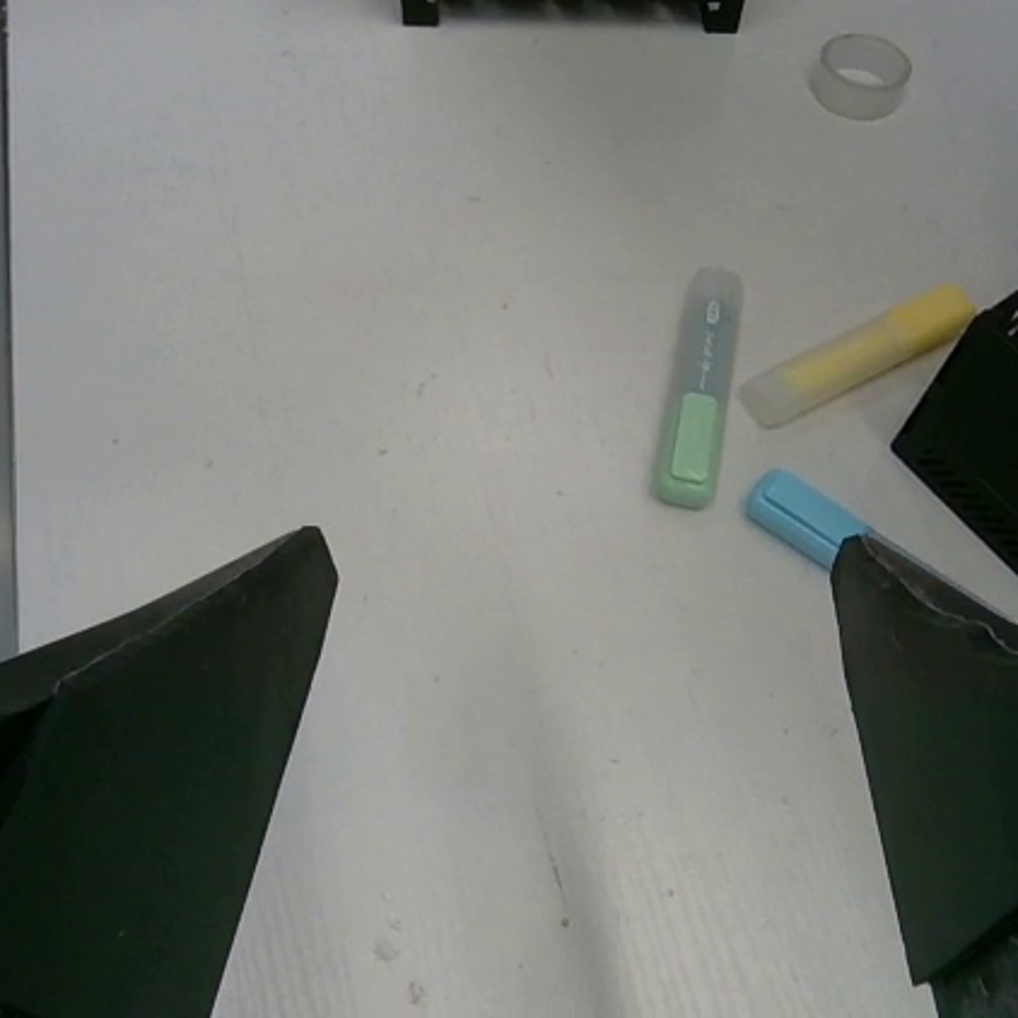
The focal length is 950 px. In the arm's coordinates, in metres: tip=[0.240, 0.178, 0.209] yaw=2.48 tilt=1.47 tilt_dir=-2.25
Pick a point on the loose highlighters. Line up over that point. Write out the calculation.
Loose highlighters: pixel (688, 447)
Going straight down, the gripper lands at: (524, 825)
Error right in the picture ≈ 0.055 m
Error up in the picture ≈ 0.139 m
Picture right, in the arm's axes = (cos(yaw), sin(yaw)) = (cos(2.48), sin(2.48)) = (-0.789, 0.614)
Picture up, in the arm's axes = (-sin(yaw), cos(yaw)) = (-0.614, -0.789)
Move = error right · picture right + error up · picture up = 0.055 · (-0.789, 0.614) + 0.139 · (-0.614, -0.789) = (-0.129, -0.076) m
Goal = tip + move = (0.240, 0.178) + (-0.129, -0.076) = (0.111, 0.102) m
Length of the move = √((-0.129)² + (-0.076)²) = 0.150 m
Lined up already (within 0.02 m)? 0.150 ≥ 0.02, so no
